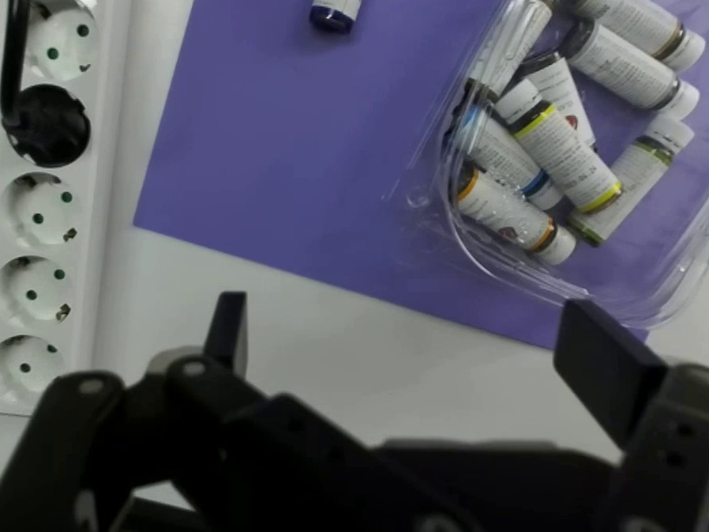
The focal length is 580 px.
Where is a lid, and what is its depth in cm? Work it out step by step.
Position in the image: (667, 130)
Opposite edges: (652, 121), (688, 145)
Apparent span = sqrt((688 - 652)**2 + (145 - 121)**2) = 43 px
Actual span ~ 2.2 cm
Distance from the camera = focal length * actual span / apparent span = 580 * 2.2 / 43 = 29.7 cm
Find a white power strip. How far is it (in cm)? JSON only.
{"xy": [50, 218], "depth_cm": 30.4}
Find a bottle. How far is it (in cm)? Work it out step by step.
Position in the image: (544, 133)
Opposite edges: (508, 91), (606, 205)
Apparent span = sqrt((606 - 508)**2 + (205 - 91)**2) = 150 px
Actual span ~ 7.8 cm
Distance from the camera = focal length * actual span / apparent span = 580 * 7.8 / 150 = 30.2 cm
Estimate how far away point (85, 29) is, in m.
0.288
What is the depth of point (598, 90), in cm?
33.3
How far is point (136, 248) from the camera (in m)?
0.334
